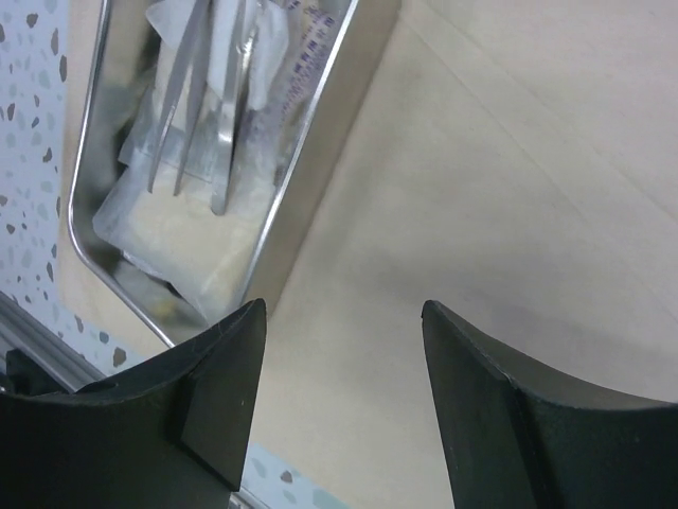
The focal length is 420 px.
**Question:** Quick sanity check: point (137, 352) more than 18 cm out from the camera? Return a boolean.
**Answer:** True

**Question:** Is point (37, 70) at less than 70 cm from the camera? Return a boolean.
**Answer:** True

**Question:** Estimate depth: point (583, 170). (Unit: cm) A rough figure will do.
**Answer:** 16 cm.

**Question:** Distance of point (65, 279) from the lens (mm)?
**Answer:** 382 mm.

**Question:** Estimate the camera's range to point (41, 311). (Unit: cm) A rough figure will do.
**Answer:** 42 cm.

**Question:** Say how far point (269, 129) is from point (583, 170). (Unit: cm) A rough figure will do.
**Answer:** 14 cm.

